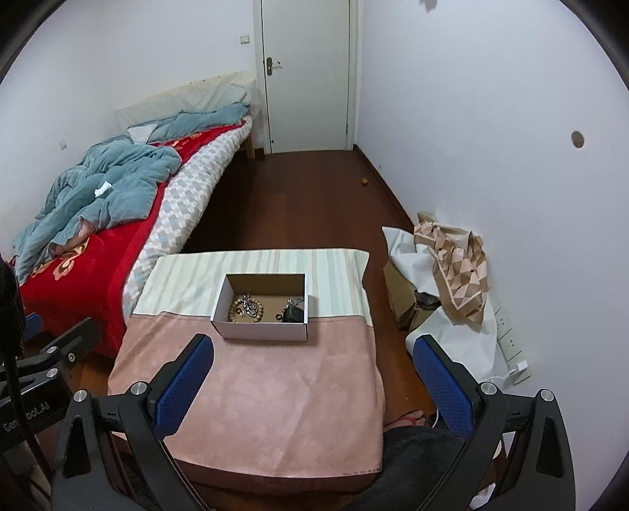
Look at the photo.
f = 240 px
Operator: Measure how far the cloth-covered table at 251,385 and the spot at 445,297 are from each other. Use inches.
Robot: about 27.8 inches
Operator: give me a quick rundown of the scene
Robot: It's a bedroom with a dark wood floor, a closed white door at the back and an unmade bed on the left with red and blue bedding. In front is a cloth-covered table holding an open box of small shiny items, with bags piled against the right wall. Two black gripper fingers with blue pads show at the bottom.
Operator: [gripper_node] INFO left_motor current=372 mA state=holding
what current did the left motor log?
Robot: The left motor logged 372 mA.
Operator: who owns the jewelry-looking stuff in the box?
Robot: I can't tell who owns it from the photo.
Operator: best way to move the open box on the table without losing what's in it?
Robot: Grip it by opposite side walls and keep it level so the small items inside don't slide or spill out.
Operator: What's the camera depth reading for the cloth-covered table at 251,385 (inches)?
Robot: about 15.8 inches
